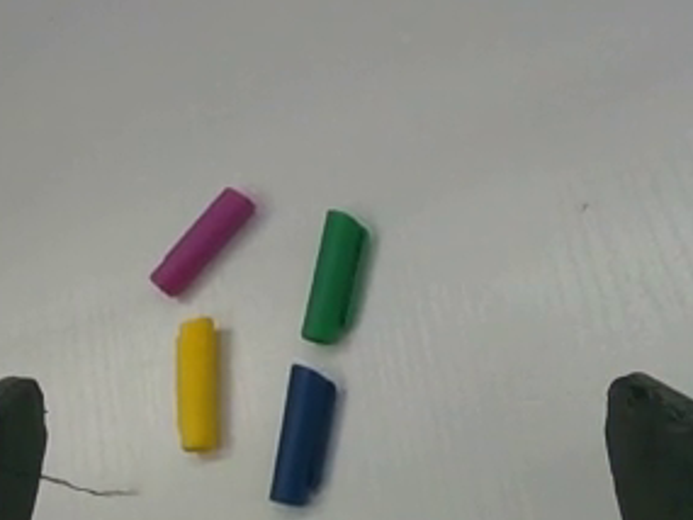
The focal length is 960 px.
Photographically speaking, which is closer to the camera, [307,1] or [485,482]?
[485,482]

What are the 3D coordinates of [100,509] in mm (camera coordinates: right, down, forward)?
(-79, 80, 301)

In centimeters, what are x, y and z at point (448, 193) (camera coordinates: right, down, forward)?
(3.2, -2.1, 30.3)

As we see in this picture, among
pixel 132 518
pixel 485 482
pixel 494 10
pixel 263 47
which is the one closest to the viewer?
pixel 485 482

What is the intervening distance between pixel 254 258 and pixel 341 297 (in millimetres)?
38

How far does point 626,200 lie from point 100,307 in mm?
176

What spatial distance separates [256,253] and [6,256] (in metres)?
0.10

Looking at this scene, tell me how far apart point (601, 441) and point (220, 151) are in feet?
0.53

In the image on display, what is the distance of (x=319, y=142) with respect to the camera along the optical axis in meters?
0.32

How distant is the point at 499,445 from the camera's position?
0.27m

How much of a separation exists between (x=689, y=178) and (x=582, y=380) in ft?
0.22

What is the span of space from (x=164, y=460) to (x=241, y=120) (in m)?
0.12

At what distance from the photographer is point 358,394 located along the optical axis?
11.37 inches

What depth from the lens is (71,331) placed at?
328 millimetres

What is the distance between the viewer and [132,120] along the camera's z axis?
1.153 ft

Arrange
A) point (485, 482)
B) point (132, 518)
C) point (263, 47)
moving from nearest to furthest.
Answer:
point (485, 482) → point (132, 518) → point (263, 47)

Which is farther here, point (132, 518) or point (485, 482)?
point (132, 518)

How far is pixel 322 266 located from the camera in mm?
297

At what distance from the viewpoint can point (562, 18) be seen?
0.31m

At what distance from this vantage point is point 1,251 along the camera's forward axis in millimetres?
349

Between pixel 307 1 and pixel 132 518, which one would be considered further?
pixel 307 1

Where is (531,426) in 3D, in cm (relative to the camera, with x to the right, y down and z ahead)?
(5.2, 4.7, 27.0)

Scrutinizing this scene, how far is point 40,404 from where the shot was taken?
14.9 centimetres
